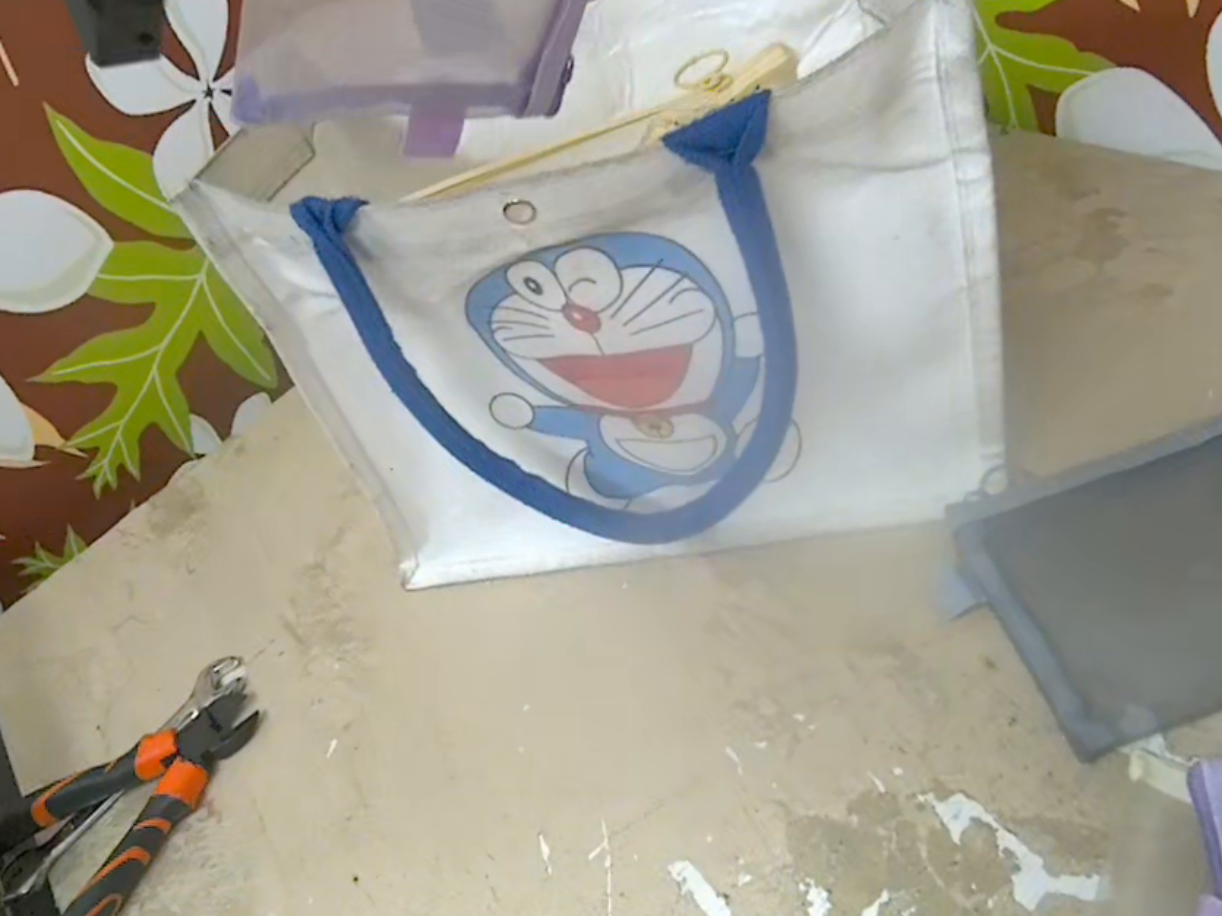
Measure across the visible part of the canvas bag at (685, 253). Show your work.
Actual size ≈ 30.3 cm
Edges: (313, 405), (987, 131)
Size in pixels = √((987 - 313)² + (405 - 131)²) = 728 px
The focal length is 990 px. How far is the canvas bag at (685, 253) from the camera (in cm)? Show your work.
Depth = focal length · actual size / size in pixels = 990 · 30.3 / 728 = 41.2 cm
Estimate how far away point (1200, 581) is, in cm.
40.2
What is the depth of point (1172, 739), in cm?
36.8
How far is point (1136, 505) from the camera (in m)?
0.435
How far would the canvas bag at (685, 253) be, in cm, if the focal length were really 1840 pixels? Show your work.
Depth = focal length · actual size / size in pixels = 1840 · 30.3 / 728 = 76.6 cm
